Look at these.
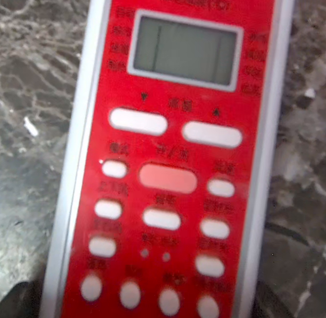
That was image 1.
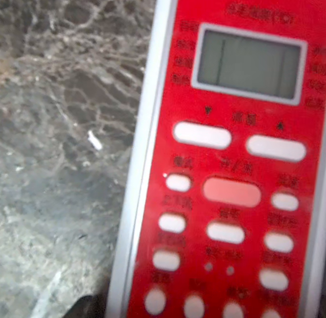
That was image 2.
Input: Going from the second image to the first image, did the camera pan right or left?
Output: Right
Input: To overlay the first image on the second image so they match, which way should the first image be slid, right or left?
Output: Right
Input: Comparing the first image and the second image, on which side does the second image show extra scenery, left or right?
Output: Left
